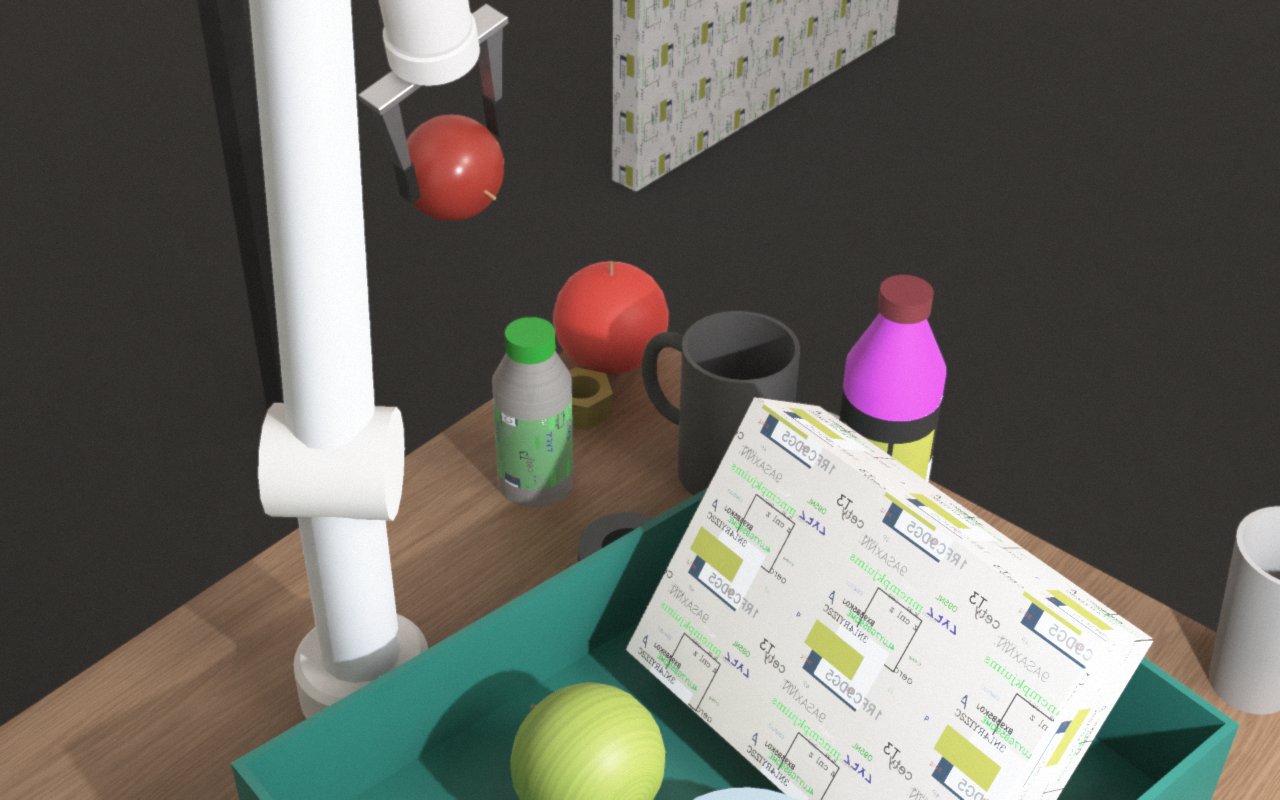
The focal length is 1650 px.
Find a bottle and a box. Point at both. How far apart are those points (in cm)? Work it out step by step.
Bottle: pixel (533, 416), depth ≈ 100.2 cm
Box: pixel (876, 628), depth ≈ 81.0 cm
Offset in the image plane ≈ 20.8 cm
Depth offset = 100.2 - 81.0 = 19.2 cm
Distance = sqrt(offset in the image plane^2 + depth offset^2) = sqrt(20.8^2 + 19.2^2) = 28.3 cm
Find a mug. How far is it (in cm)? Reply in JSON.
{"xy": [715, 396], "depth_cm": 99.8}
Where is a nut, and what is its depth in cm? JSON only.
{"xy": [590, 398], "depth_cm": 110.3}
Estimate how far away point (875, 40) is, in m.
3.250
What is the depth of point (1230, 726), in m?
0.824
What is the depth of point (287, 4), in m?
0.694
